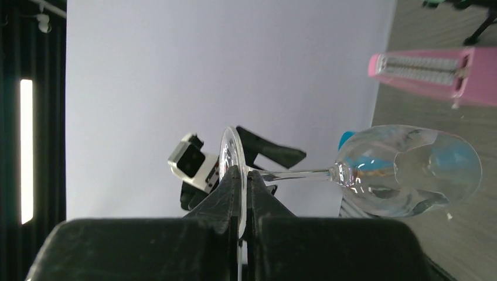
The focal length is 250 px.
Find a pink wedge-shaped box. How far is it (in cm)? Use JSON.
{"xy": [442, 74], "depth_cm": 41.3}
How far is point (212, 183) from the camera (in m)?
0.387
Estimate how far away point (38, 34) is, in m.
1.761
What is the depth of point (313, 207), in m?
0.892
